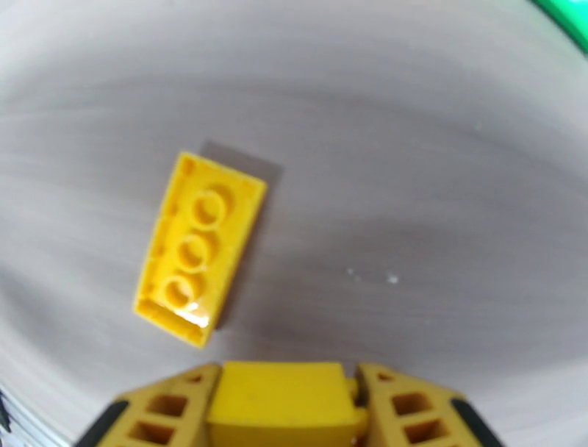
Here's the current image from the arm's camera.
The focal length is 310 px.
Prompt: Find the distance between the plate near (201, 248) and the camera.
Response: Roughly 10.5 centimetres

Prompt: Pick the farther one: the surface at (228, 98) or the brick near (283, 401).
Response: The surface at (228, 98)

Prompt: How far into the scene is the surface at (197, 83), counting from the camera?
Response: Roughly 11.0 centimetres

Prompt: The plate near (201, 248) and the table near (411, 183): distance?
Response: Roughly 7.9 centimetres

